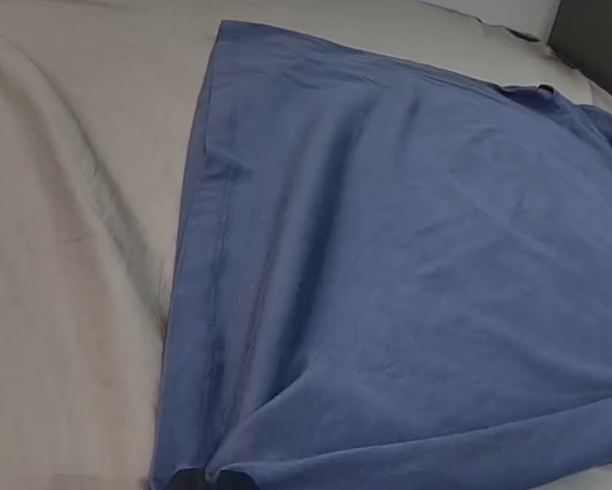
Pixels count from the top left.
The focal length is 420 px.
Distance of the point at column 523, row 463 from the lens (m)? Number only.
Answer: 0.155
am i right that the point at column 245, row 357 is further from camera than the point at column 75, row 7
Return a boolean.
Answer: False
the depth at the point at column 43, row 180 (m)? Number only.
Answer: 0.203
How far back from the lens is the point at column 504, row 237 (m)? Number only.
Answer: 0.271
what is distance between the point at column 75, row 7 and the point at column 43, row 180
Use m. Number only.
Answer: 0.493
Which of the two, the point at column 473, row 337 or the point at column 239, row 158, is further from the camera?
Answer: point at column 239, row 158
